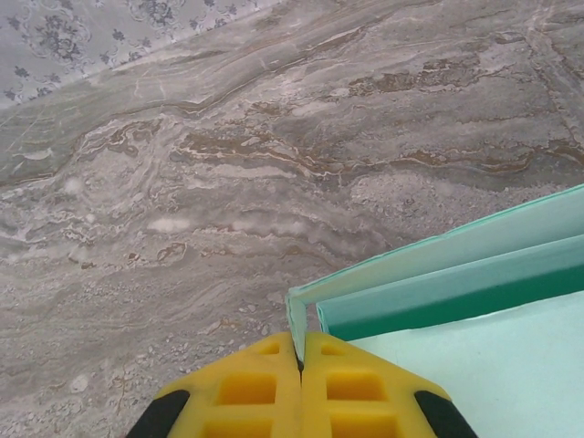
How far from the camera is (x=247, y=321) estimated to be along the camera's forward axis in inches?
8.51

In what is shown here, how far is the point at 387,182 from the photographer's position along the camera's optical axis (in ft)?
0.85

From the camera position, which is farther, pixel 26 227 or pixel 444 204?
pixel 26 227

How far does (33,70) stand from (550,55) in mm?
535

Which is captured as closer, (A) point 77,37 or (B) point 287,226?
(B) point 287,226

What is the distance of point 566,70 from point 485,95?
0.07m

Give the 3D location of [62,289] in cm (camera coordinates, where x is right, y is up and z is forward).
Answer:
(-16.4, -4.9, 24.9)

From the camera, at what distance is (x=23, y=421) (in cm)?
20.3

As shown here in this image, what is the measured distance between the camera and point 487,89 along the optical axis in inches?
11.67

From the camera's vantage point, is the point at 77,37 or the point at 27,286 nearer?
the point at 27,286

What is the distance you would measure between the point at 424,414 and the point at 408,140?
9.84 inches

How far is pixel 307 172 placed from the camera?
0.28m

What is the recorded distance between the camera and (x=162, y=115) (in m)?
0.34

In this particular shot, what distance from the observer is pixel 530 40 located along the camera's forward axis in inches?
12.75

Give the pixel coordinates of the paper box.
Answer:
[456, 274]

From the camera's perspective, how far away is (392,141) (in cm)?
28.0

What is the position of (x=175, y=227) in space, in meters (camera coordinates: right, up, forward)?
(-0.089, -0.006, 0.265)

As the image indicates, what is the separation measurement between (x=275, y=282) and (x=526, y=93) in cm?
25.3
